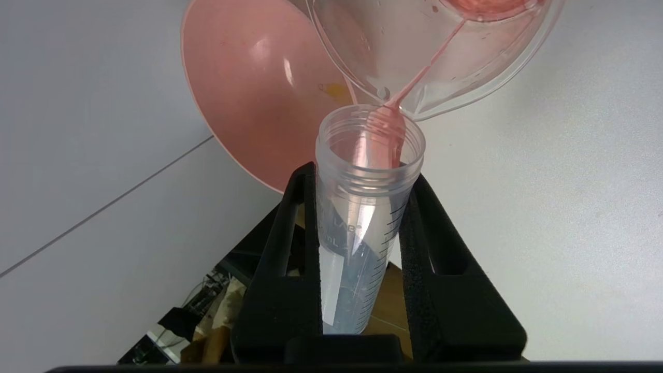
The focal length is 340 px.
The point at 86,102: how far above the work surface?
It's 133 millimeters up.
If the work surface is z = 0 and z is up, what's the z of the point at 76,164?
It's 162 millimeters up.
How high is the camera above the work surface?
The camera is at 215 millimeters.
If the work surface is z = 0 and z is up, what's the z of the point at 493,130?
Its height is 0 millimeters.
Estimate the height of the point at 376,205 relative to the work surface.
It's 150 millimeters up.
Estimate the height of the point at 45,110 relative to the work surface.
Its height is 161 millimeters.
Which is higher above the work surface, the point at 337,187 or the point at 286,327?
The point at 286,327 is higher.
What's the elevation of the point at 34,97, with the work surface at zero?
Its height is 162 millimeters.
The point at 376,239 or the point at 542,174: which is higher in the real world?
The point at 376,239 is higher.
